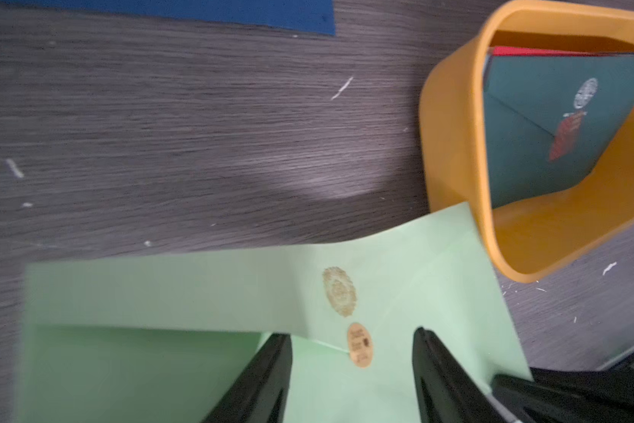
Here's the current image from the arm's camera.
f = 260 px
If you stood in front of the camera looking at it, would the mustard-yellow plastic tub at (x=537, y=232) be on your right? No.
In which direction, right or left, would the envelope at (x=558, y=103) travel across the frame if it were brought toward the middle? Left.
